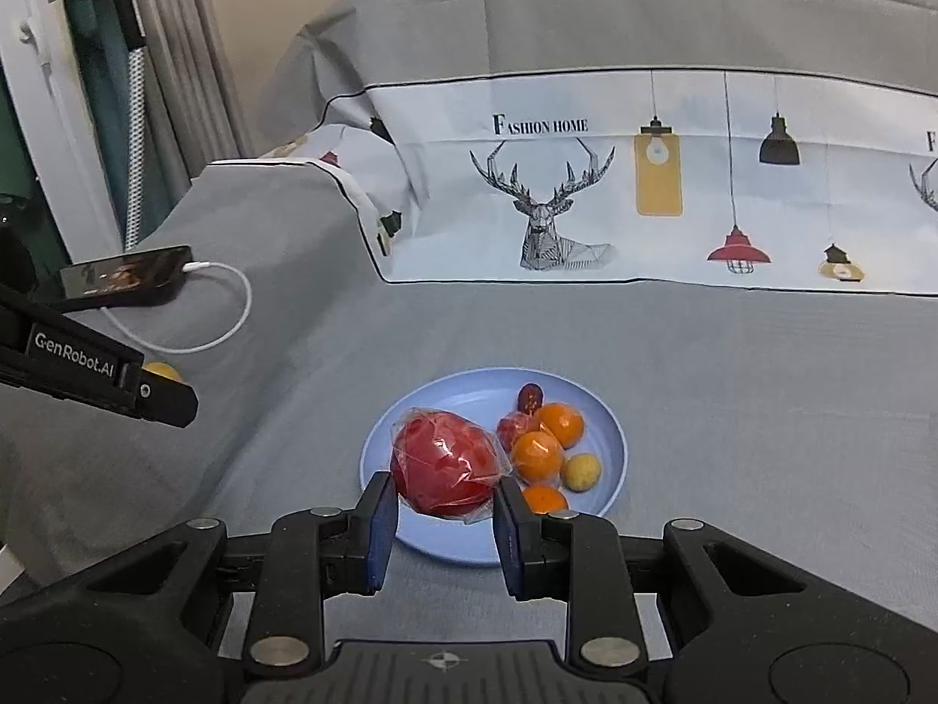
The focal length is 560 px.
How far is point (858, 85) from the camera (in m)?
0.507
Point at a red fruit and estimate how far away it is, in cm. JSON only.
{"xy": [445, 464], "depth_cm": 12.8}
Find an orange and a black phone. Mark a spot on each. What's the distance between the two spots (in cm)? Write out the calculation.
Orange: at (561, 421), depth ≈ 41.4 cm
Black phone: at (145, 278), depth ≈ 41.4 cm
Difference across the image ≈ 35.4 cm
Depth difference = 41.4 − 41.4 = 0.0 cm
Total distance = √(difference across the image² + depth difference²) = √(35.4² + 0.0²) = 35.4 cm
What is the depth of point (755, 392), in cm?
43.2
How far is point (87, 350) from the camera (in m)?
0.138
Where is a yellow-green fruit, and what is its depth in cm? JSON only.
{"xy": [582, 471], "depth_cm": 38.0}
